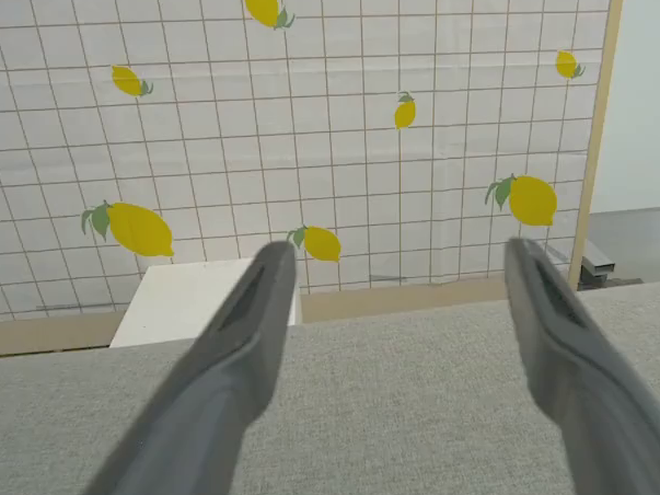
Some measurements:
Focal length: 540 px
So which is further, point [113, 295] or point [585, 422]? point [113, 295]
Tell me how far into the scene the lemon-patterned tiled wall panel @ [120, 117] sits, measured from the camera. A rough figure will do. 73 cm
please estimate depth for point [59, 458]
A rough figure will do. 25 cm
Would point [605, 206] be farther from the viewpoint than point [417, 384]? yes
What's the range from the camera to point [222, 52]? A rough figure will do. 69 cm
What depth does the camera see point [118, 388] at? A rough figure will do. 29 cm
